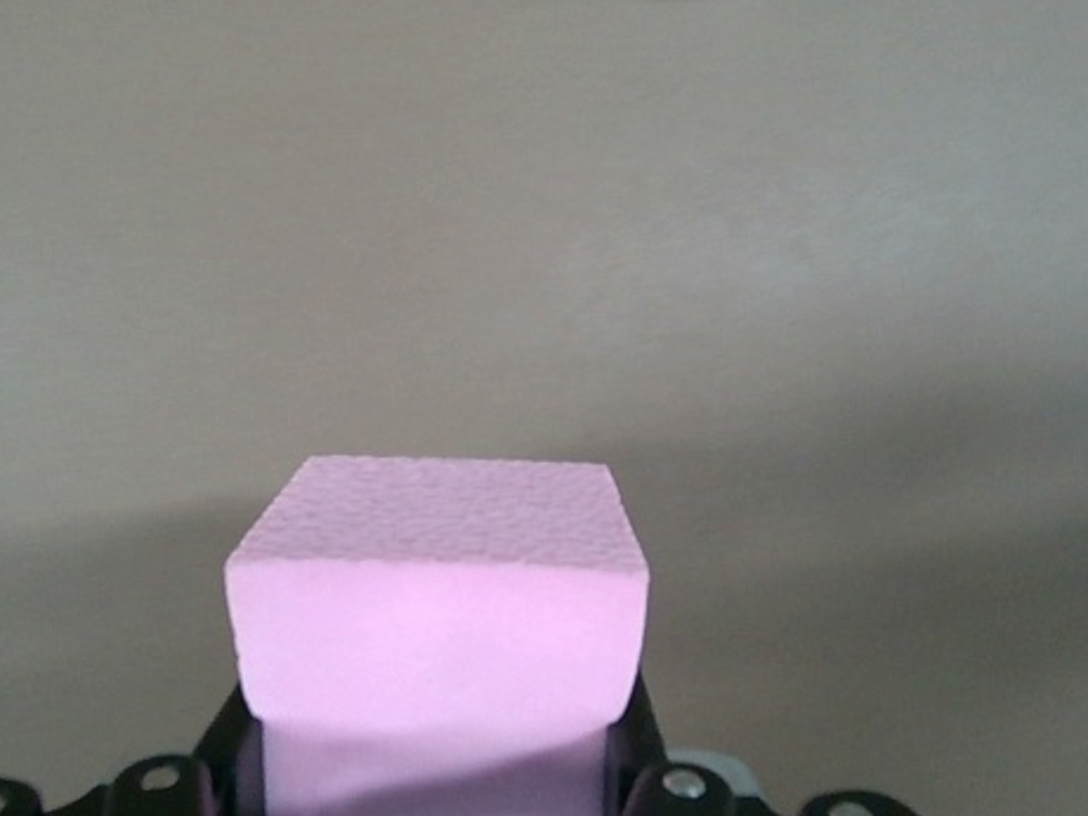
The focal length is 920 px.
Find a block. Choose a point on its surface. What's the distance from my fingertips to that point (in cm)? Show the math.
Where the fingertips would meet: pixel (445, 728), depth: about 16.4 cm
Block: pixel (440, 614), depth: about 12.4 cm
Ahead = object depth - fingertip depth = 12.4 - 16.4 = -4.0 cm
Right of the fingertips: about 0.2 cm
Down from the fingertips: about -3.1 cm
Total distance = sqrt(ahead^2 + right^2 + down^2) = sqrt((-4.0)^2 + 0.2^2 + (-3.1)^2) = 5.1 cm
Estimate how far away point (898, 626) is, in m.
0.310
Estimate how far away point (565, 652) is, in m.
0.126
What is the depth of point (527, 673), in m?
0.126
